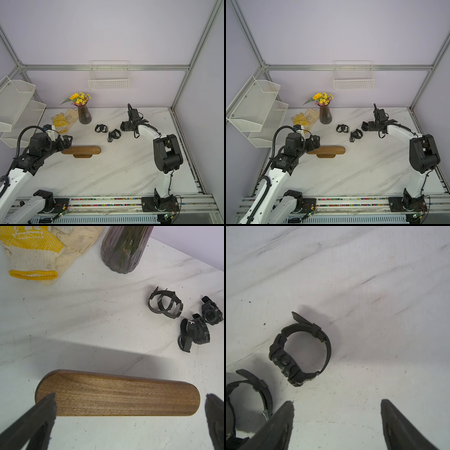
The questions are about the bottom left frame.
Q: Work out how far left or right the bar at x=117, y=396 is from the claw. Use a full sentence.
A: Seen from the wrist camera, the bar at x=117, y=396 is offset from the fingertips by 20 mm to the left.
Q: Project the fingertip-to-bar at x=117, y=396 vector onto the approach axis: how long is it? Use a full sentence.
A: Moving straight along its axis, the tool tip reaches the level of the bar at x=117, y=396 after 76 mm.
